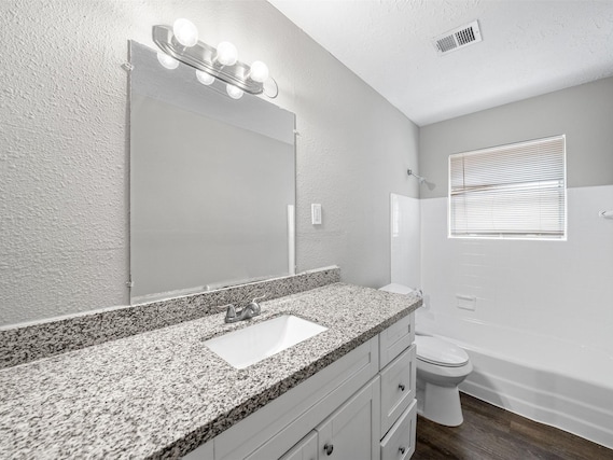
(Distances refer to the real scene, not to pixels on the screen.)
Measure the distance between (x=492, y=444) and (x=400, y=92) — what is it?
2556 millimetres

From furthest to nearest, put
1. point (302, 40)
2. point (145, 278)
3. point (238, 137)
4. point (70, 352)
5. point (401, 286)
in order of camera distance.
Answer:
point (401, 286) → point (302, 40) → point (238, 137) → point (145, 278) → point (70, 352)

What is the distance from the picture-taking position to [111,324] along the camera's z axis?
2.81 feet

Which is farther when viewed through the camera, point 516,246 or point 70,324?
point 516,246

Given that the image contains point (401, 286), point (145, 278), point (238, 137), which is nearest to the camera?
point (145, 278)

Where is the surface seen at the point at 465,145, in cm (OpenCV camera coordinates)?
(162, -85, 253)

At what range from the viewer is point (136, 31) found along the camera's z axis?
948 mm

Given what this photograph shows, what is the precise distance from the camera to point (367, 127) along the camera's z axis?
80.2 inches

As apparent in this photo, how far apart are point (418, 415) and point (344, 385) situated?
4.56 ft

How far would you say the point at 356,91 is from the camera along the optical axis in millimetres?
1916

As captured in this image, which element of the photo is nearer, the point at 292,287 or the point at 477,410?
the point at 292,287

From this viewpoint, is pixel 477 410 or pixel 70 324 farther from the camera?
pixel 477 410

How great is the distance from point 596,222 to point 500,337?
1.21 m

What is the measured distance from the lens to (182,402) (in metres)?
0.55

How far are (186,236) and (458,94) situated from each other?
94.1 inches

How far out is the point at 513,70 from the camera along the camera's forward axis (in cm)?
179

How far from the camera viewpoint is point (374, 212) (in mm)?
2101

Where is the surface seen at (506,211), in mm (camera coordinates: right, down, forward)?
(1891, -173, 2328)

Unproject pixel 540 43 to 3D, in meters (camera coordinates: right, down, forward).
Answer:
(1.45, -1.15, 1.52)

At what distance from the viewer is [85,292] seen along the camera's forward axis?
0.84m

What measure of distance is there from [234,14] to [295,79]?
0.41 metres

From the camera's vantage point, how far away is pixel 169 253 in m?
1.01

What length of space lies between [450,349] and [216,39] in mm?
2315
